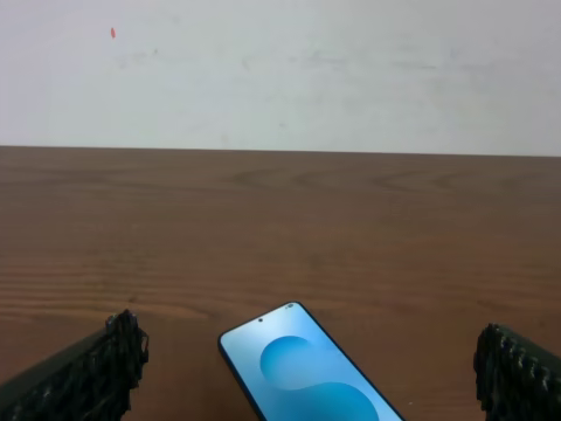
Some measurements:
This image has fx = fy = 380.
Estimate depth: the phone at pixel (303,384). [centimetres] 26.1 centimeters
The phone at pixel (303,384) sideways from the fingers: how far? [centimetres] 0.4 centimeters to the left
Vertical offset of the phone at pixel (303,384) w.r.t. gripper axis, end-effector frame. [centimetres] 14.9 centimeters down
